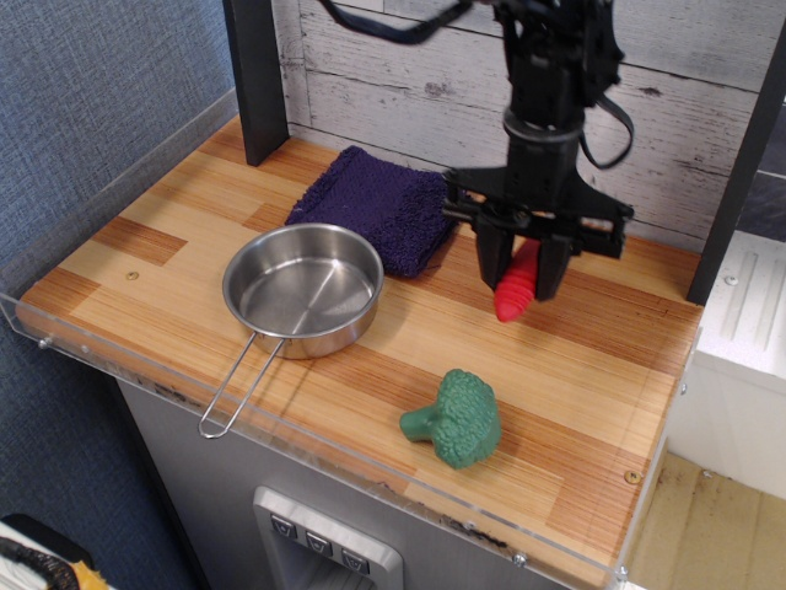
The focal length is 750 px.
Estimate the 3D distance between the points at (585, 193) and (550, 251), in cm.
3.5
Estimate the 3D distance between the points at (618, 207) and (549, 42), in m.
0.092
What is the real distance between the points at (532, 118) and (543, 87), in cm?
1.8
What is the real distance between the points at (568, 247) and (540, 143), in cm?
6.6
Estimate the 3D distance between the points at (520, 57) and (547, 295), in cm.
14.1
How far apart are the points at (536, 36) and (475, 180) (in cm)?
8.3
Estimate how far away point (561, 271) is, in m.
0.408
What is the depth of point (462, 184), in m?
0.407
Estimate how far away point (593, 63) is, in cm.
33.2
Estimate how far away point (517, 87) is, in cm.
35.4
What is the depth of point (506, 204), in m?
0.421
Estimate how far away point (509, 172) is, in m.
0.384
